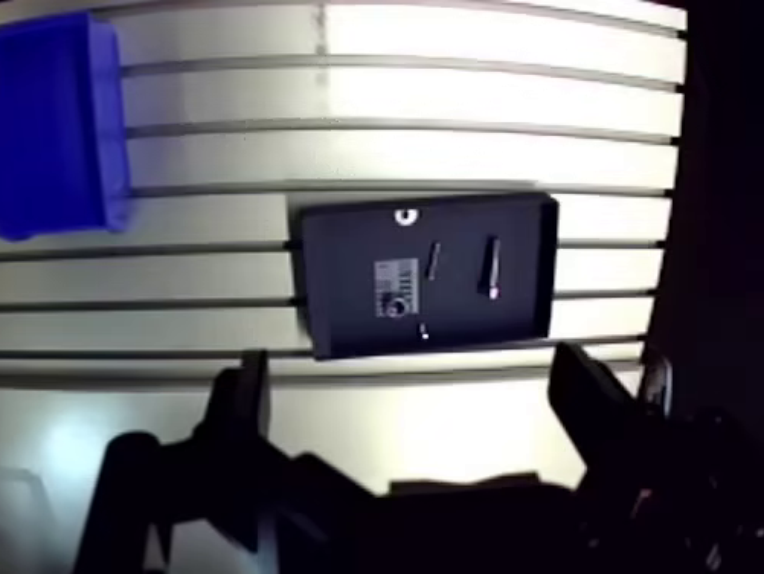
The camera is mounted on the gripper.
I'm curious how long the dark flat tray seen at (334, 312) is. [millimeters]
Approximately 223 millimeters.
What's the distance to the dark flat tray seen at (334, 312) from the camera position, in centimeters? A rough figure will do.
Approximately 50 centimeters.
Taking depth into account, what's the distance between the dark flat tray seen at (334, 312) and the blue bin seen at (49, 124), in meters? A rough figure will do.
Approximately 0.29 meters.
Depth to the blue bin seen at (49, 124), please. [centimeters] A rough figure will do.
Approximately 43 centimeters.
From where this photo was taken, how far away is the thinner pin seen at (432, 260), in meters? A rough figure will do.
Approximately 0.48 meters.
